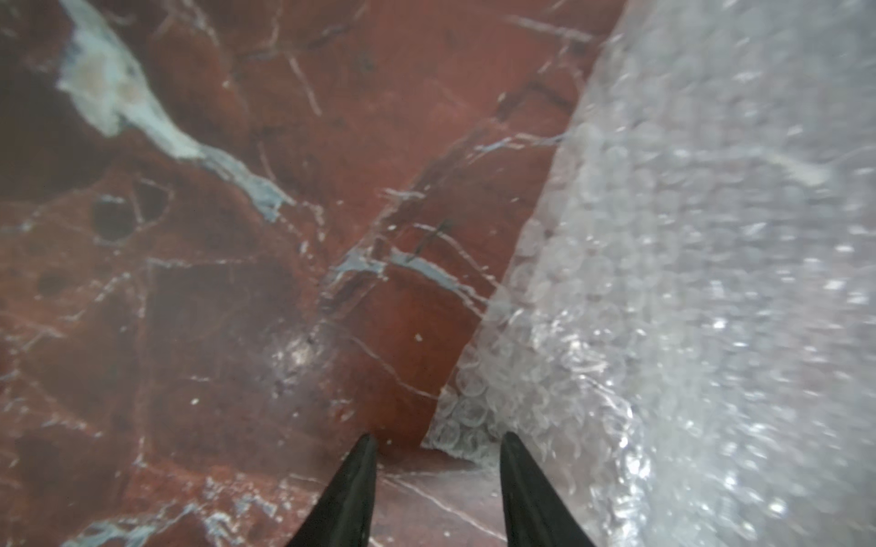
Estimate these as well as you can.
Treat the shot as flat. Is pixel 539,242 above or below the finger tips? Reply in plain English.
In the shot, pixel 539,242 is above the finger tips.

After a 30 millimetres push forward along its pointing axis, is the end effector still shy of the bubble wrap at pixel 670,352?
no

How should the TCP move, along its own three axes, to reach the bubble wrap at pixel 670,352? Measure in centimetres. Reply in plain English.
Measured from the fingertips in gripper coordinates, the bubble wrap at pixel 670,352 lies 7.4 centimetres right, 2.3 centimetres up and 1.3 centimetres forward.

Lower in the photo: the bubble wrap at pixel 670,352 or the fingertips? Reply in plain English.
The fingertips are lower in the photo.

